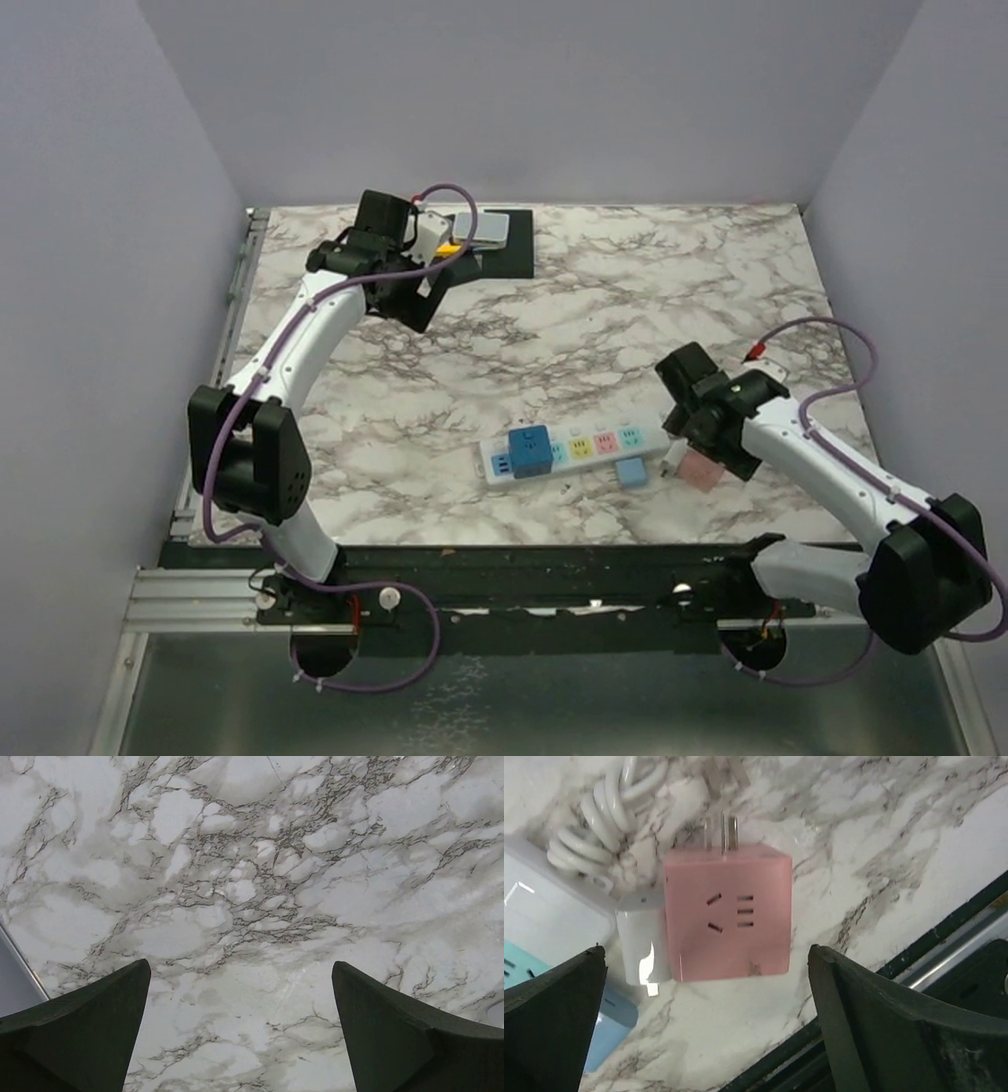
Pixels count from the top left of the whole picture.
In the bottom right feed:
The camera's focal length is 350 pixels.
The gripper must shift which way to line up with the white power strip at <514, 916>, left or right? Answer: Left.
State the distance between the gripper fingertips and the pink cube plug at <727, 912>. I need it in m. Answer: About 0.025 m.
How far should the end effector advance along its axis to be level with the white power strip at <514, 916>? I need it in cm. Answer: About 3.5 cm.
